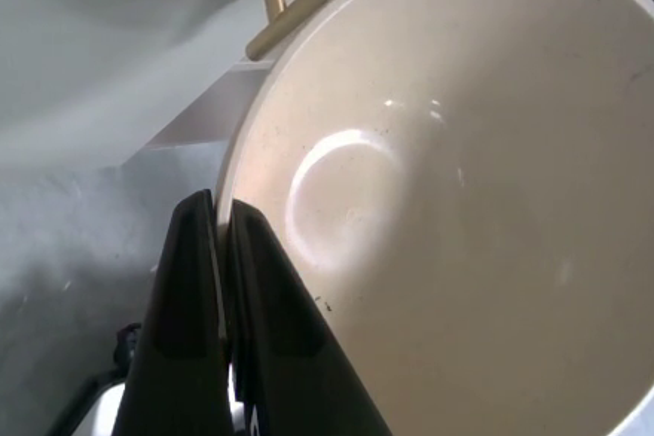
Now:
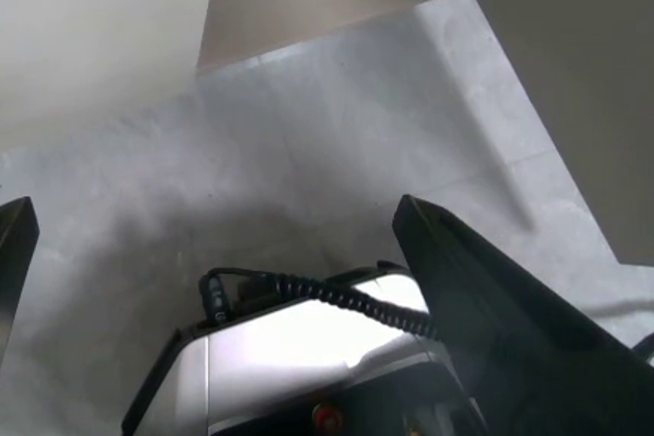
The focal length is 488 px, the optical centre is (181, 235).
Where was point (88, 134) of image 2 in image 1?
[11, 183]
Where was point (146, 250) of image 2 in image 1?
[51, 299]
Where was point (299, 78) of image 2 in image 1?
[203, 167]
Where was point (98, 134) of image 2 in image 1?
[21, 185]
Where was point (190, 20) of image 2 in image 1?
[157, 121]
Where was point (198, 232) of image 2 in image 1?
[102, 288]
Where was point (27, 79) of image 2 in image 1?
[11, 141]
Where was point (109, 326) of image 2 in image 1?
[3, 371]
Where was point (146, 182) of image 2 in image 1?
[60, 235]
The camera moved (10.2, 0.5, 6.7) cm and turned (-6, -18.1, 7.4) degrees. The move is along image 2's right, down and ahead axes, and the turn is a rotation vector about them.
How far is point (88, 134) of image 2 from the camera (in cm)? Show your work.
Match in image 1: (11, 183)
Lens distortion: small
Corrected for the turn = (11, 183) rotated by (6, 18.1, -7.4) degrees = (162, 147)
Shift in x = 162 − 88 = 74 px
Pixels from centre = 162 − 181 = -19 px
Depth = (focal length × move right − pixels from centre × move ahead) / shift = (488 × 10.2 − (-19) × 6.7) / 74 = (4977.6 − (-127.3)) / 74 = 5104.9 / 74 = 69.0 cm
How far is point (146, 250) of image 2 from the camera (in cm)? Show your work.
Match in image 1: (51, 299)
Lens distortion: small
Corrected for the turn = (51, 299) rotated by (6, 18.1, -7.4) degrees = (214, 252)
Shift in x = 214 − 146 = 68 px
Pixels from centre = 214 − 181 = 33 px
Depth = (focal length × move right − pixels from centre × move ahead) / shift = (488 × 10.2 − 33 × 6.7) / 68 = (4977.6 − 221.1) / 68 = 4756.5 / 68 = 69.9 cm
